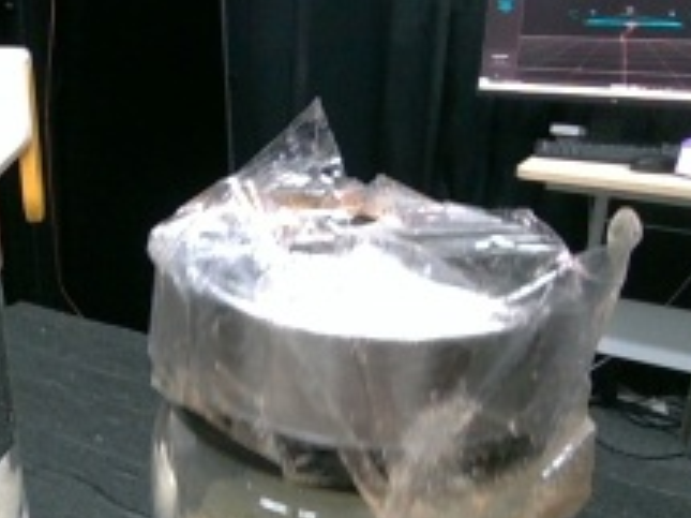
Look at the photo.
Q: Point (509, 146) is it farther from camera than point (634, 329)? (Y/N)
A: Y
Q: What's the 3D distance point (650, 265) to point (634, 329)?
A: about 0.16 m
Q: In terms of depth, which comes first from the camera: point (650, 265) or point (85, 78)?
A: point (85, 78)
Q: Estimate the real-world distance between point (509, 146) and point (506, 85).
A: about 0.30 m
